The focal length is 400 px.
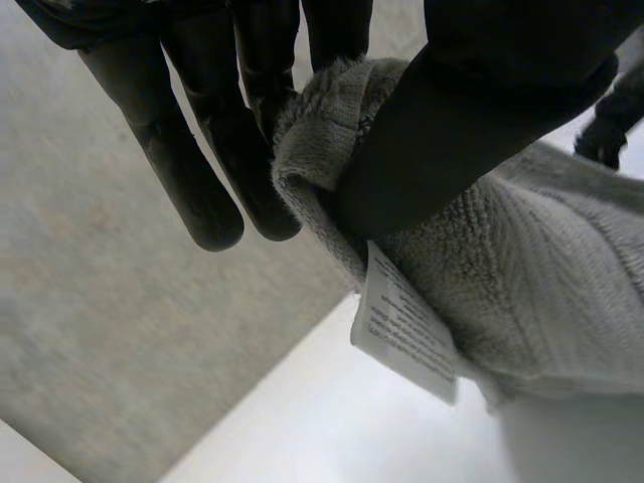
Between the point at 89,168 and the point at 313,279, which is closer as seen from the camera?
the point at 89,168

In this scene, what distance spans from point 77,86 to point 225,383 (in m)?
0.564

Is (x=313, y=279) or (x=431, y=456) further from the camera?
(x=313, y=279)

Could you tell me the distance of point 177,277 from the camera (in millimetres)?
693

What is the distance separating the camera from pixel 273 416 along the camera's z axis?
61.7 centimetres

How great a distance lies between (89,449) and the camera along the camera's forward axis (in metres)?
0.657

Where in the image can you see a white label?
(403, 327)

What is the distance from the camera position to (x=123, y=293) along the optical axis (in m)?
0.666

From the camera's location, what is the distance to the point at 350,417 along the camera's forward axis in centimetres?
49.8

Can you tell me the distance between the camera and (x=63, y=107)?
2.056 feet

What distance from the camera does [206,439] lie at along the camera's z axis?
0.701 m

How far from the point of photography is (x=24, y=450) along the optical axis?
0.606 meters

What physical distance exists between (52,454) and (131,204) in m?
0.428

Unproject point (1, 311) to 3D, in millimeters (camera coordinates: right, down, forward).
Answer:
(-502, 104, 612)

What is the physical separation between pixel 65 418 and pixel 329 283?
0.505 meters

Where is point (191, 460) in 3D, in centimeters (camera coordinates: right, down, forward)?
(-22.6, 37.2, 67.5)

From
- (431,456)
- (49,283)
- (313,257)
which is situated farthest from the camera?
(313,257)

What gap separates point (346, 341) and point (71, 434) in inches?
18.94
